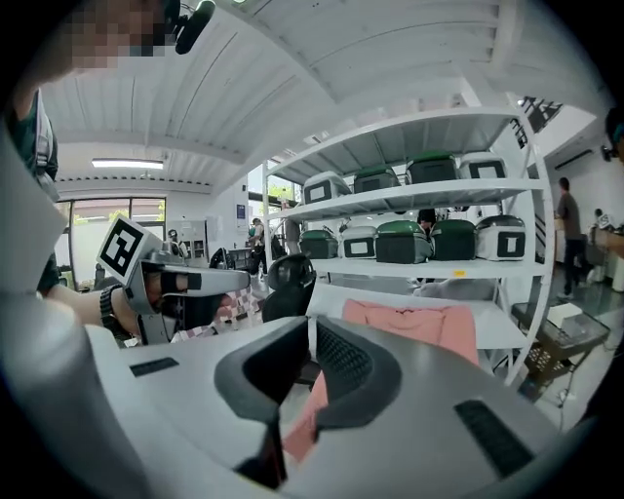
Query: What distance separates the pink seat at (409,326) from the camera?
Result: approx. 0.541 m
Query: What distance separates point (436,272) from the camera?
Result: approx. 0.577 m
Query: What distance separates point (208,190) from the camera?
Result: approx. 3.354 m
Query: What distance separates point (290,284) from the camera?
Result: approx. 0.670 m
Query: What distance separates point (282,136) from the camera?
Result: approx. 1.748 m
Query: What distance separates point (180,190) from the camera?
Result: approx. 2.810 m
